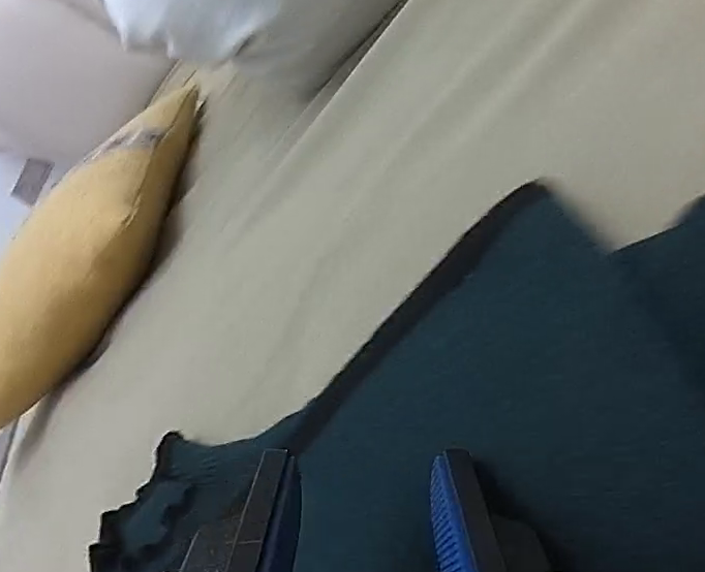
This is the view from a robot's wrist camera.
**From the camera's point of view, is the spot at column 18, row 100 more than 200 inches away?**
no

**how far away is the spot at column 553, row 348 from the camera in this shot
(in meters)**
0.155 meters

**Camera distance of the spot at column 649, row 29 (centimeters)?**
17.8 centimeters

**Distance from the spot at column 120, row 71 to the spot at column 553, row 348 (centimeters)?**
175.7 centimeters

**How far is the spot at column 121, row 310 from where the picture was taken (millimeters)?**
604 millimeters

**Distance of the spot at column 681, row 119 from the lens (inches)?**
6.1 inches

